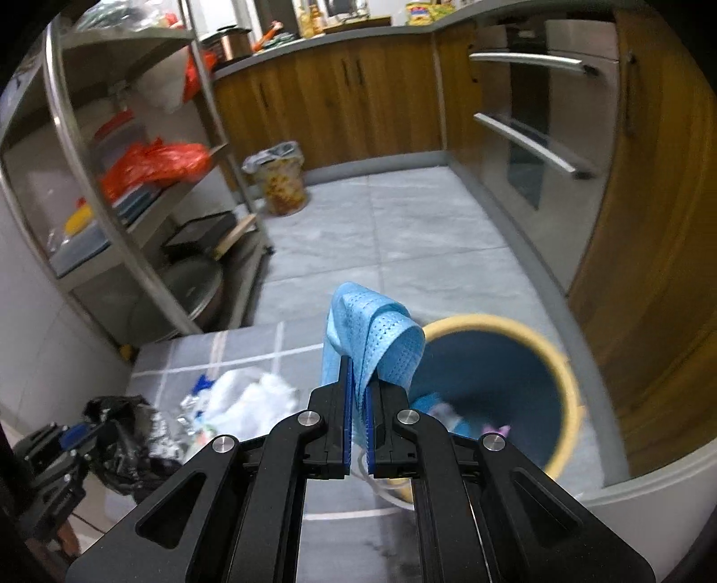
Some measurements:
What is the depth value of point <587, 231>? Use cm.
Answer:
roughly 39.0 cm
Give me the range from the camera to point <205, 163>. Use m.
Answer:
roughly 0.527 m
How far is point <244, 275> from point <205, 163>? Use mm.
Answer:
roughly 352 mm
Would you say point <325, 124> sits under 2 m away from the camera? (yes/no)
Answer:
yes
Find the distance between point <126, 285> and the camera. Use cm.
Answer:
roughly 64.7 cm
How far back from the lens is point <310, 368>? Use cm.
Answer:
roughly 38.3 cm
